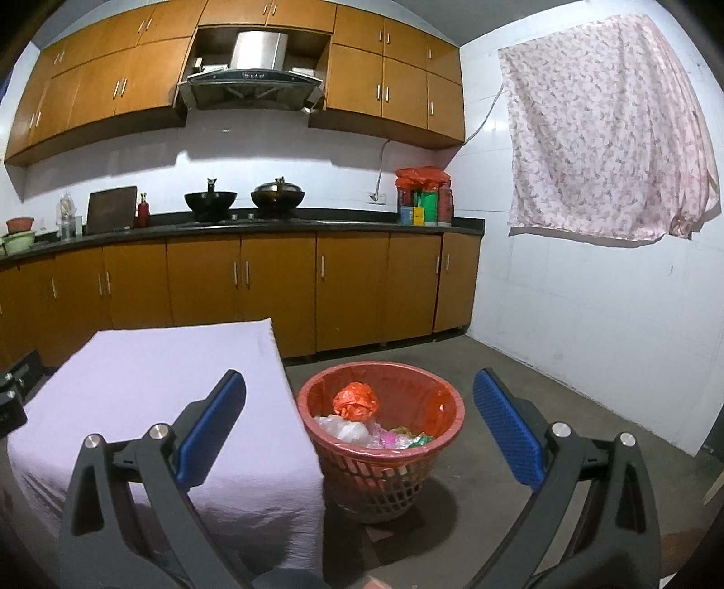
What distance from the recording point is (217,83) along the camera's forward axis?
102.3cm

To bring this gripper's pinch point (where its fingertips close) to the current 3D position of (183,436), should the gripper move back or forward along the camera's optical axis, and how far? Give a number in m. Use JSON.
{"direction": "back", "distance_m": 0.063}

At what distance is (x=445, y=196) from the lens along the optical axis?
1.95m

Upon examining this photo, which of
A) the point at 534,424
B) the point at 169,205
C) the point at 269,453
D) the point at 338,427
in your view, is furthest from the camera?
the point at 169,205

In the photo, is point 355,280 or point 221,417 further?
point 355,280

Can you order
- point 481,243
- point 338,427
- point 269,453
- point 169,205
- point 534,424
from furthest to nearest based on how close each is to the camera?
1. point 481,243
2. point 169,205
3. point 338,427
4. point 269,453
5. point 534,424

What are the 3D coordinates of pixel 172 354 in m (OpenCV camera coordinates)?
(-0.432, 0.133, 0.522)

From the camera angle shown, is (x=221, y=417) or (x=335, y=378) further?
(x=335, y=378)

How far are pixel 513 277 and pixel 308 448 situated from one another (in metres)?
1.66

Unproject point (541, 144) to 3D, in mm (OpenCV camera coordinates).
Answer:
(1068, -896, 1200)

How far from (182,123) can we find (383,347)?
2018 millimetres

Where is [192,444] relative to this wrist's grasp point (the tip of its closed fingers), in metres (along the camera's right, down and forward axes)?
(-0.053, 0.009, -0.064)

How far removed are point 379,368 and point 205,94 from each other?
1.76 m

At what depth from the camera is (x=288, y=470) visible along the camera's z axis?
282 millimetres

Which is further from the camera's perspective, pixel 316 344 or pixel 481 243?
pixel 481 243

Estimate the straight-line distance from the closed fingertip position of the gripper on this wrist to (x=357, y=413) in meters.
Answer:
0.33

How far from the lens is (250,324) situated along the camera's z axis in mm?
724

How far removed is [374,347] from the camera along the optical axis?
5.752 ft

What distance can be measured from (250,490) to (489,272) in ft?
6.12

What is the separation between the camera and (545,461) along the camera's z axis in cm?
6.0

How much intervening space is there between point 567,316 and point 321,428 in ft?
4.84

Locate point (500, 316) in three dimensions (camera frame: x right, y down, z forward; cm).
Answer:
(93.8, 13.5, 169.9)

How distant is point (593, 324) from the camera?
1069mm

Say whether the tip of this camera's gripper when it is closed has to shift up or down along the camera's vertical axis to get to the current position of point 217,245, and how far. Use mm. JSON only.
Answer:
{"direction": "up", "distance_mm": 276}

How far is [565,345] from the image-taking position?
1.24m

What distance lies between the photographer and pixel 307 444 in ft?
1.07

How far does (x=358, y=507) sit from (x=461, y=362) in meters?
1.35
